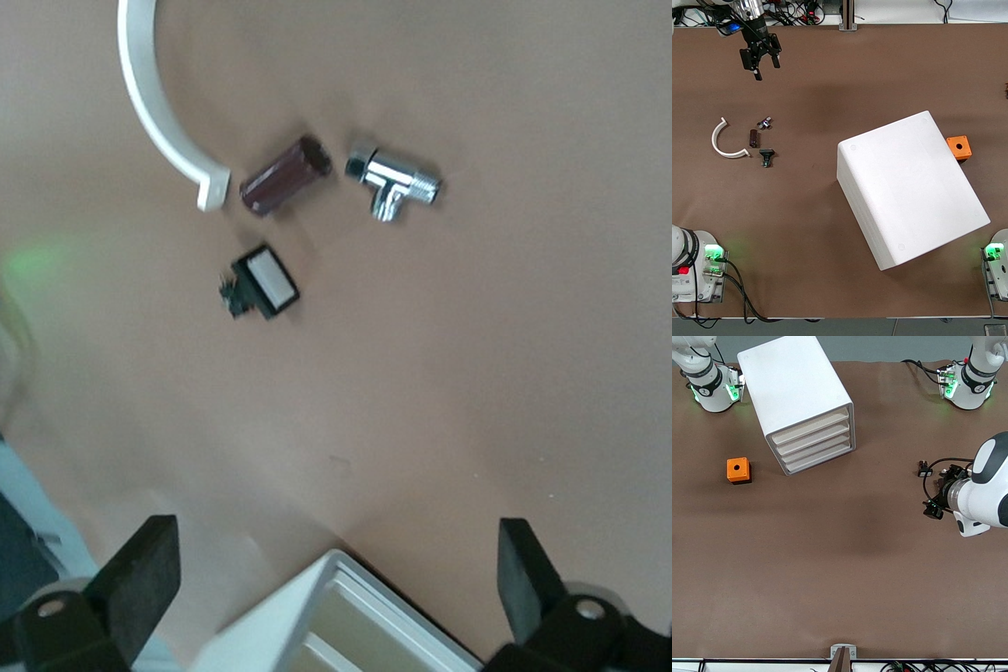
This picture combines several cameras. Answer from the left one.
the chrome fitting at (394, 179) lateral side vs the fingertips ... Right
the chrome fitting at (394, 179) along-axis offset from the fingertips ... 0.181 metres
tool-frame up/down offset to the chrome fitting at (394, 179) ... Up by 0.146 metres
